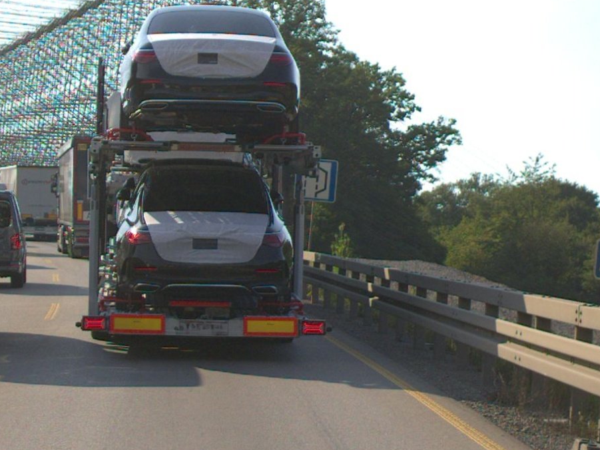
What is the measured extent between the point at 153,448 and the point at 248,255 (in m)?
8.46

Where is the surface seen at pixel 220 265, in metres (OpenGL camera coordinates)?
(-0.80, -0.41, -22.93)

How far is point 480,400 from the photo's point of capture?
1943 cm

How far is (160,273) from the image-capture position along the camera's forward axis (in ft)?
75.0

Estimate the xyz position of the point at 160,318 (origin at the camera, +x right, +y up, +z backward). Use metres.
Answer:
(-1.42, -0.94, -23.16)

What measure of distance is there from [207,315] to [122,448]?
10.4m

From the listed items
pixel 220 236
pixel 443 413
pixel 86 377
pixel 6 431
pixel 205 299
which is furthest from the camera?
pixel 205 299

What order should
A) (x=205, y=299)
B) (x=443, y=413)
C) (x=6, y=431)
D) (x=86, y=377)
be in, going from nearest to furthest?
(x=6, y=431)
(x=443, y=413)
(x=86, y=377)
(x=205, y=299)

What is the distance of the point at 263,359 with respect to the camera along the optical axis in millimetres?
24115

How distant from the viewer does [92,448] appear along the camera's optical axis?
583 inches

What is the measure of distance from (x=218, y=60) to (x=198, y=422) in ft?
23.6

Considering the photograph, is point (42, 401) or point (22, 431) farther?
point (42, 401)

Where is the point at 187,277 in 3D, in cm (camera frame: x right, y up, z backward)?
(-114, -53, -2305)

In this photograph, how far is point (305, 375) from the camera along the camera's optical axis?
21.9 metres

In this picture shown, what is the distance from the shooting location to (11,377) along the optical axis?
20.7 meters

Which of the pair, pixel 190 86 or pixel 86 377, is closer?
pixel 86 377

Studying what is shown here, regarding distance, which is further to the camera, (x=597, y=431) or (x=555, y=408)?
(x=555, y=408)

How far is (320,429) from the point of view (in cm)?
1619

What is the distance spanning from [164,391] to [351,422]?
2.92m

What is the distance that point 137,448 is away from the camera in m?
14.6

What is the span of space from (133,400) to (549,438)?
4.04m

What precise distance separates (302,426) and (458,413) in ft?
5.80

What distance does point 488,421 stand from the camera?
17184 millimetres
